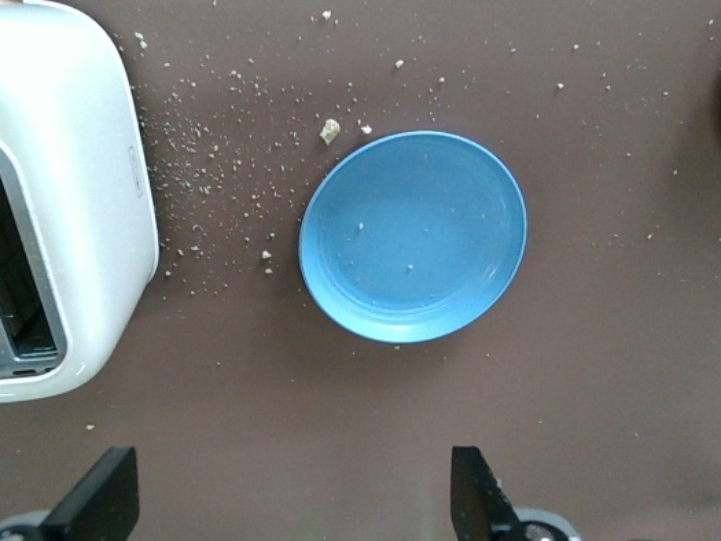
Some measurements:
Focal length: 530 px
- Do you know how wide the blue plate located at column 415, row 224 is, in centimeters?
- Somewhere near 20 cm.
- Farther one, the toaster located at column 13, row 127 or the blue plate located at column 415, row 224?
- The blue plate, by depth.
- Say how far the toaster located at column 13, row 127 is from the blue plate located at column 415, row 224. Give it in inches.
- About 12 in apart.
